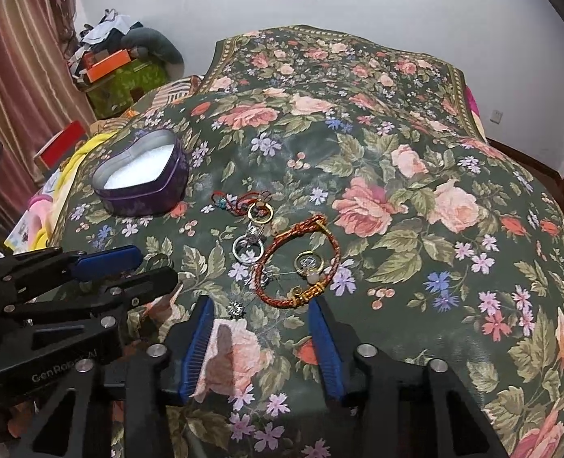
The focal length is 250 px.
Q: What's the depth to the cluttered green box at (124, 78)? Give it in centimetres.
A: 106.8
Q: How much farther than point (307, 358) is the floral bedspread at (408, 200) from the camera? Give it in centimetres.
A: 5.1
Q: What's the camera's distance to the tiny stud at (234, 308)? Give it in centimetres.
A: 14.2
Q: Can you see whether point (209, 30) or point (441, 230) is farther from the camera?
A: point (209, 30)
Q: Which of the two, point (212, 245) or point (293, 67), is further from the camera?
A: point (293, 67)
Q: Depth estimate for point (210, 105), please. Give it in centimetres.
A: 27.0
